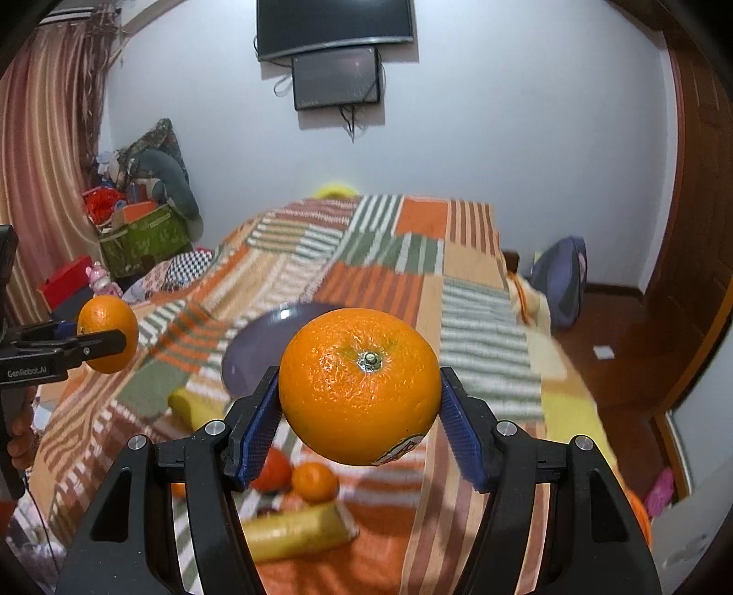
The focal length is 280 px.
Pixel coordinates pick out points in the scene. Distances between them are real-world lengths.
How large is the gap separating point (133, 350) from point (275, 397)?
0.569 ft

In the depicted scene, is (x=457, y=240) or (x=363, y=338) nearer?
(x=363, y=338)

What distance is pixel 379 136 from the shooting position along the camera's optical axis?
3.746 feet

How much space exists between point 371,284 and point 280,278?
6.84 inches

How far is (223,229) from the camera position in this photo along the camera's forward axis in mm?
1524

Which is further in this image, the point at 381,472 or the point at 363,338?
the point at 381,472

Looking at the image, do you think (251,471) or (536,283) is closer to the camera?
(251,471)

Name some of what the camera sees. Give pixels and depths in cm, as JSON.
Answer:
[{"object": "backpack", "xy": [561, 284], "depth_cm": 108.7}, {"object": "banana", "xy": [293, 531], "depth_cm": 14.0}, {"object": "plate", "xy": [261, 343], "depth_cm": 36.1}]

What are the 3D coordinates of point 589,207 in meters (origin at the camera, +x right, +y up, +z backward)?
(1.267, 0.527, -1.098)

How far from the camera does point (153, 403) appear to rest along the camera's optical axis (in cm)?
27.9

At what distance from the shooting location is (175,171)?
1226 millimetres

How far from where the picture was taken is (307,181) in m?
1.313

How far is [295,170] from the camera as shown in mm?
1287

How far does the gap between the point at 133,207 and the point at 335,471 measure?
1.588 meters

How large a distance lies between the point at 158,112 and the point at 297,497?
6.483 ft

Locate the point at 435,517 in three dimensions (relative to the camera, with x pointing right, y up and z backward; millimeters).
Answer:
(63, -175, -175)

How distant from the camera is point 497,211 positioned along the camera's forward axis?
1.249m

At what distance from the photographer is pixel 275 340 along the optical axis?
1.203 feet
